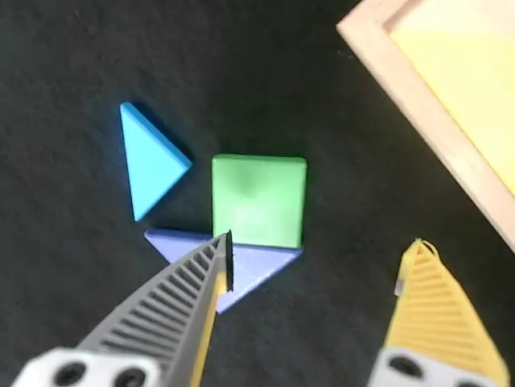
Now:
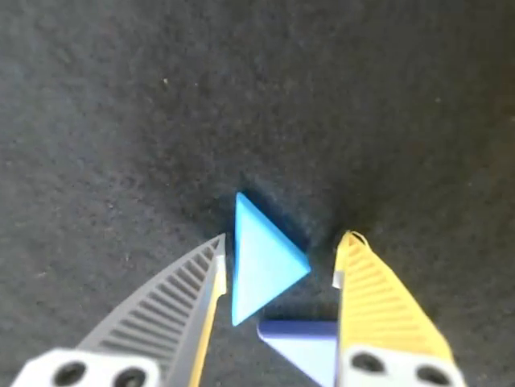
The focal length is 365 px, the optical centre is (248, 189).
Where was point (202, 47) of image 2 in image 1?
out of view
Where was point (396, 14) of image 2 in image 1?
out of view
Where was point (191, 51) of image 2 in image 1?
out of view
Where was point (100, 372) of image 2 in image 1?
on the gripper
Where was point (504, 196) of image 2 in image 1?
[330, 118]
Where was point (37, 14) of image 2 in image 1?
out of view
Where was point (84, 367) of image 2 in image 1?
on the gripper
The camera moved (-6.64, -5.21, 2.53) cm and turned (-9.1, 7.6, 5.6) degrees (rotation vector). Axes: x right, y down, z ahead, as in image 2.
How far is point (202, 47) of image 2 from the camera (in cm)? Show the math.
Same point in image 1: out of view, so can't triangulate
Depth by eye ~ 9.3 cm
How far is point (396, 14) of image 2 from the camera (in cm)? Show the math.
Same point in image 1: out of view, so can't triangulate
Depth by eye ~ 8.8 cm
